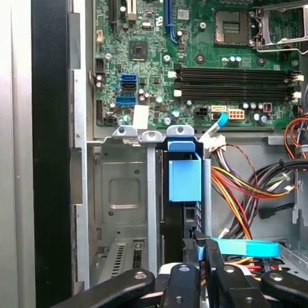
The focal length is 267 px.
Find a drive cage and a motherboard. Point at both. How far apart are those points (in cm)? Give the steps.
Drive cage: at (122, 187), depth ≈ 31.4 cm
Motherboard: at (199, 46), depth ≈ 31.1 cm
Gap across the image ≈ 18.9 cm
Depth gap = 31.4 - 31.1 = 0.3 cm
Total distance = √(gap across the image² + depth gap²) = √(18.9² + 0.3²) = 18.9 cm
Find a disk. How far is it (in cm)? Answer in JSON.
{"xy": [185, 179], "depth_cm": 16.8}
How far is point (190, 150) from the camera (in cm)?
16.5
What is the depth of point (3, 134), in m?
0.301
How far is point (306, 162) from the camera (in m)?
0.270
